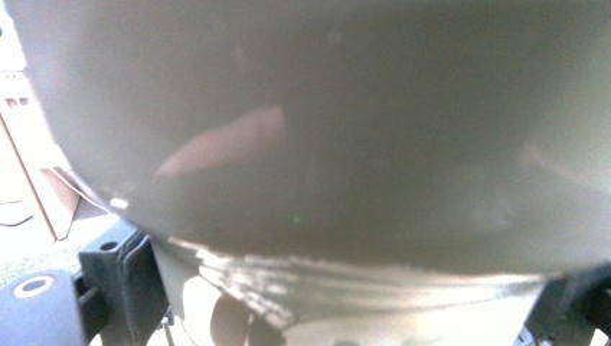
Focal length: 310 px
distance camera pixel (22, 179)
45.2 inches.
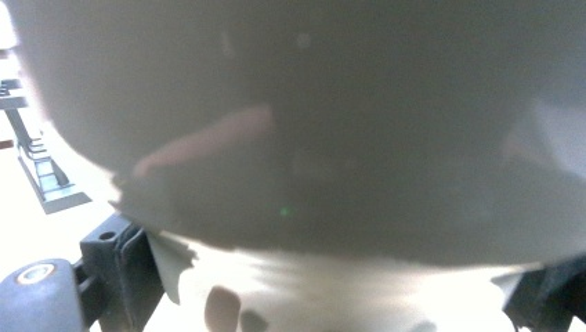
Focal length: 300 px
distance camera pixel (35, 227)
9.7 inches.
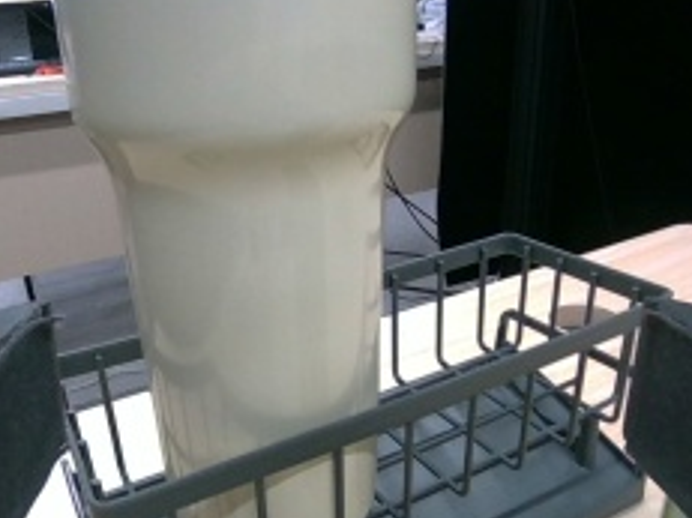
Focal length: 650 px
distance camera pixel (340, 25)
6.0 inches.
